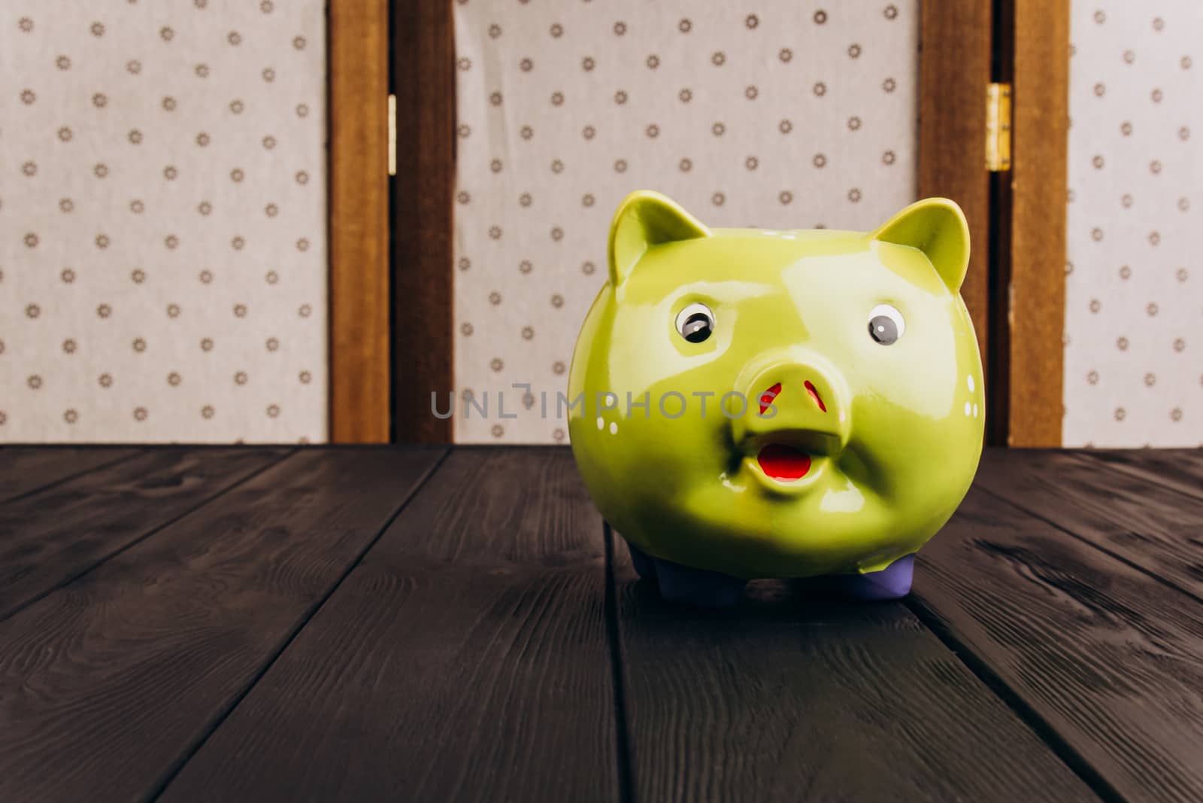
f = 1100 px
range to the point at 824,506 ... 0.368 m
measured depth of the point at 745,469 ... 0.367 m
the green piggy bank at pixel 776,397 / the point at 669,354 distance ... 0.040 m
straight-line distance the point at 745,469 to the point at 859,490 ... 0.040 m
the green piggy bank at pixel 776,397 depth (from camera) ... 0.352 m
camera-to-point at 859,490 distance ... 0.372 m
